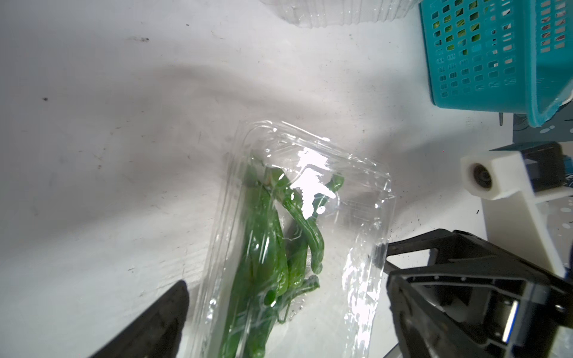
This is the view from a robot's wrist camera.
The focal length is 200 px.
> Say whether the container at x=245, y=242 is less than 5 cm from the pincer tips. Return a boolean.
False
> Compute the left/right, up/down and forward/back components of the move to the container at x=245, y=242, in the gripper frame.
Left: 3.0 cm, down: 2.5 cm and forward: 5.4 cm
